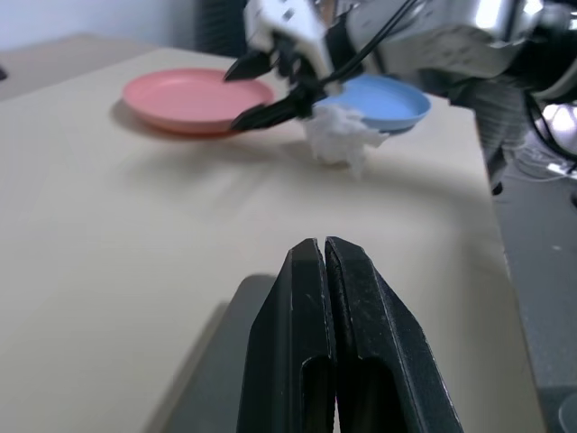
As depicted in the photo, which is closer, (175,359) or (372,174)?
(175,359)

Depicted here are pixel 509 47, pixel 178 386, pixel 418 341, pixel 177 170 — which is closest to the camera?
pixel 418 341

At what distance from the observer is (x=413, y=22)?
0.273 meters

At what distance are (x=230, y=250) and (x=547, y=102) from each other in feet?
0.957

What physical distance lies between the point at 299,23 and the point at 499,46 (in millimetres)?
153

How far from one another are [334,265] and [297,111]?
275 mm

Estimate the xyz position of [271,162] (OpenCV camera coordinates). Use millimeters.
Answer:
(-19, -58, 377)

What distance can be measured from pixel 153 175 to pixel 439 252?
265mm

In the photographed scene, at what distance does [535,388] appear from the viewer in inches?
7.99

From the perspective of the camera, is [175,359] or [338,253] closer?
[338,253]

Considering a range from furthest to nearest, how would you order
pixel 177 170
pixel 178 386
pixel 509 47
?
pixel 177 170 → pixel 509 47 → pixel 178 386

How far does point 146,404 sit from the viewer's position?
0.175 metres

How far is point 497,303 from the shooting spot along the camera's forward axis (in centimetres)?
25.2

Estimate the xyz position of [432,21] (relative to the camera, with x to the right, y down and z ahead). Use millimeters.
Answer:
(108, -149, 267)

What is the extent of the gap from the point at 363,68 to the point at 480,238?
0.181 meters

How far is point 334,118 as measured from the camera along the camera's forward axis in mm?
370

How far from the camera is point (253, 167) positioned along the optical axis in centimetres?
36.7

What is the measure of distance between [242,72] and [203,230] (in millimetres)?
157

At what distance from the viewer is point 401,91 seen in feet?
1.874

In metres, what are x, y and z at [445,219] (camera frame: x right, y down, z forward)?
(0.144, 0.001, 0.327)

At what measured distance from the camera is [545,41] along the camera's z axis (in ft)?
0.880

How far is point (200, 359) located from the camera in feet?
0.642

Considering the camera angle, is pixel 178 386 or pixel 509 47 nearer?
pixel 178 386
